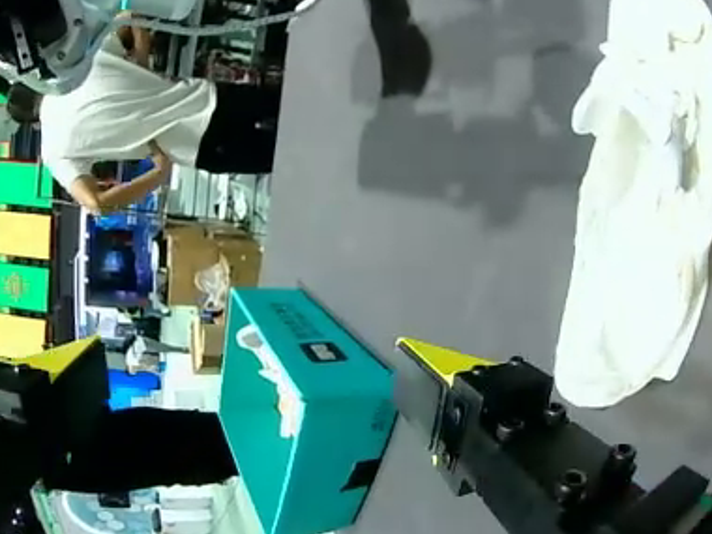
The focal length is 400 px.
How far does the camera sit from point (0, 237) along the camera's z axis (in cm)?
403.6

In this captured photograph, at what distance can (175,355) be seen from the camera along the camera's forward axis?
5.26 metres

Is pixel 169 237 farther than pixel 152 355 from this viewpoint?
No

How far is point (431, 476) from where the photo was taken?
1.412 ft

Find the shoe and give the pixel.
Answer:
(658, 186)

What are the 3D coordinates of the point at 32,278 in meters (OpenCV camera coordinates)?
(-4.674, 0.367, 4.439)

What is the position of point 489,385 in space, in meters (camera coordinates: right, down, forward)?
(0.027, 0.024, 0.074)

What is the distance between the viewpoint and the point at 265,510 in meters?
0.54

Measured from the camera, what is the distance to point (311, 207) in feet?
2.46

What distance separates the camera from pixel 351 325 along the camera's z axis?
24.16 inches

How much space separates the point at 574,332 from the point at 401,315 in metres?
0.31

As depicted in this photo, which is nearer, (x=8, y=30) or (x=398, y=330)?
(x=8, y=30)

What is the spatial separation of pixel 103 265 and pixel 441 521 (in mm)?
5748

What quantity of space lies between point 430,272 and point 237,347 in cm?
45.4

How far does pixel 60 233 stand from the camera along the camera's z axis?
177.96 inches

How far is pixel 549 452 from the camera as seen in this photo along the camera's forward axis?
60mm

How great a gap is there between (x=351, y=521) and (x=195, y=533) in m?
5.73

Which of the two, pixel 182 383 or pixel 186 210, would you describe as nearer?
pixel 186 210

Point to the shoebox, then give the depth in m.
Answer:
(310, 431), 0.434 m
